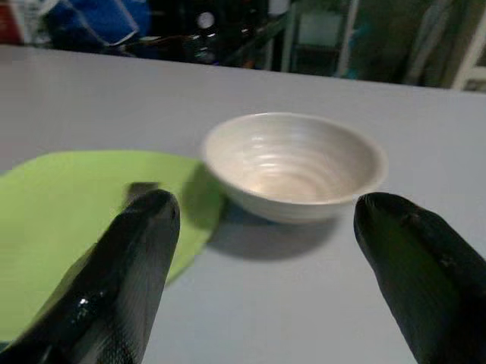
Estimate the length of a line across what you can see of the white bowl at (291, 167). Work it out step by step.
Real span ≈ 13.8 cm
Endpoints: (202, 157), (382, 179)
Span in pixels = √((382 − 202)² + (179 − 157)²) = 181 px
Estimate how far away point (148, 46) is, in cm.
86.6
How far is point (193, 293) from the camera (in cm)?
20.6
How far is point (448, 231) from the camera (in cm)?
7.0
